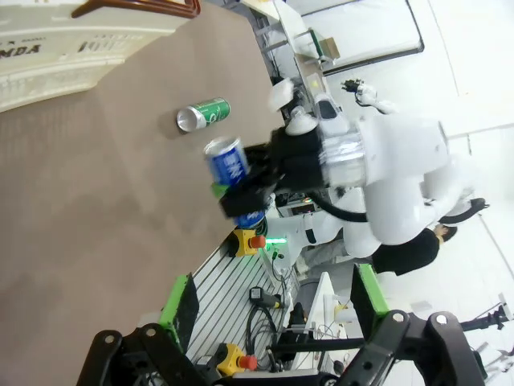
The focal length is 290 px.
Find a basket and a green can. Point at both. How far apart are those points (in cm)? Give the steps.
Basket: at (47, 44), depth ≈ 17.2 cm
Green can: at (202, 115), depth ≈ 51.6 cm
Offset across the image ≈ 7.7 cm
Depth offset = 51.6 - 17.2 = 34.4 cm
Total distance = √(offset across the image² + depth offset²) = √(7.7² + 34.4²) = 35.3 cm
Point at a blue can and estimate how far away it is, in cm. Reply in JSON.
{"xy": [228, 164], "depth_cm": 38.1}
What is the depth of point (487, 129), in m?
3.17
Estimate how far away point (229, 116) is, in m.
0.71
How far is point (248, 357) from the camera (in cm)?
67.0
